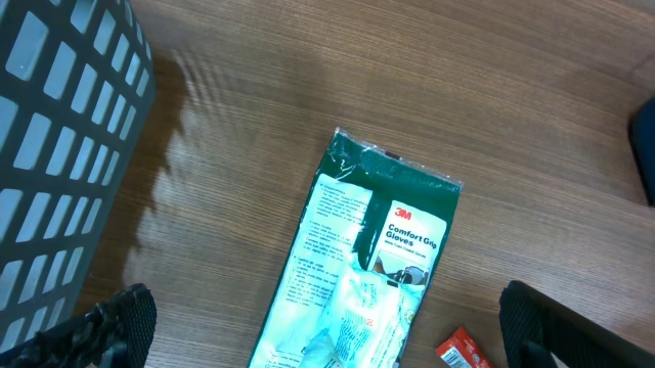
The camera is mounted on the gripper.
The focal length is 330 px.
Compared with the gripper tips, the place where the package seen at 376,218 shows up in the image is higher.
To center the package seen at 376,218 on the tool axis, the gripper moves 43 mm to the right and 87 mm down.
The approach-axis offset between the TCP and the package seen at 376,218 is 185 mm.
